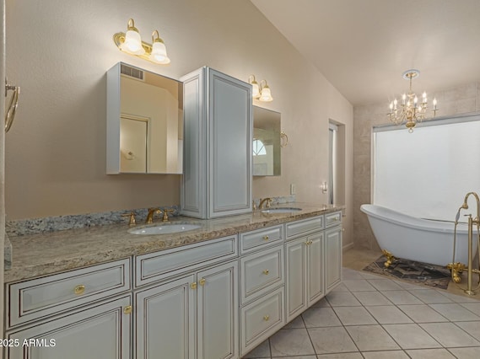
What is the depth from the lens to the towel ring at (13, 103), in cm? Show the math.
Opposite edges: (7, 80), (6, 133)
Actual size across the view ≈ 20.0 cm
Size in the image = sqrt((7 - 6)^2 + (133 - 80)^2) = 53 px
Focal length ≈ 270 px
Depth = focal length * actual size / size in the image = 270 * 20.0 / 53 = 101.9 cm
